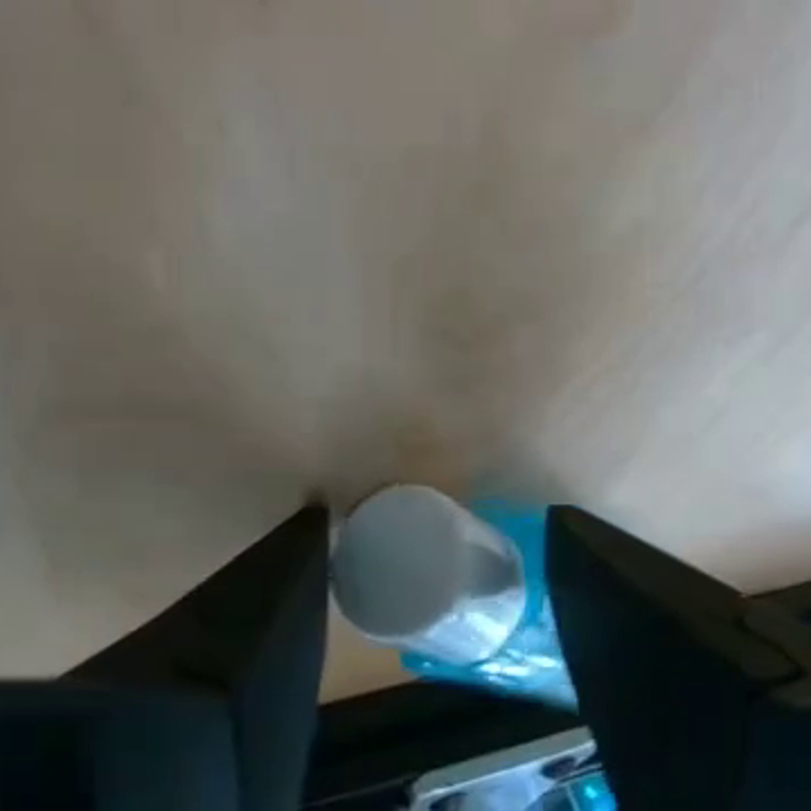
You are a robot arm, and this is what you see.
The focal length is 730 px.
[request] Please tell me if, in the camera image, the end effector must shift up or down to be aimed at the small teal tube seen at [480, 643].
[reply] Down, in its own frame.
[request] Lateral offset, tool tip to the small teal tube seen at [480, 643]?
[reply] 0.6 cm to the right to line up with the small teal tube seen at [480, 643].
